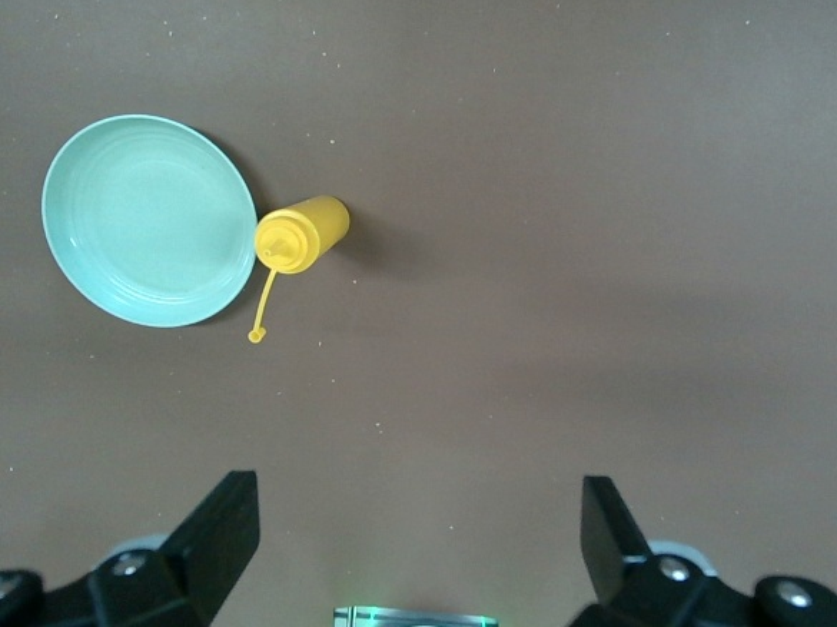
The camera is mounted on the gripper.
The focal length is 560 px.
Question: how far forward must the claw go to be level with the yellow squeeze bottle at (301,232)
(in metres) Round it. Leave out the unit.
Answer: 0.23

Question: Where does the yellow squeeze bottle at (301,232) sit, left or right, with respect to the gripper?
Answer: left

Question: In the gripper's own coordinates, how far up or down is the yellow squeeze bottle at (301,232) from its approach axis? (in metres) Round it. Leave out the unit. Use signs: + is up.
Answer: 0.07

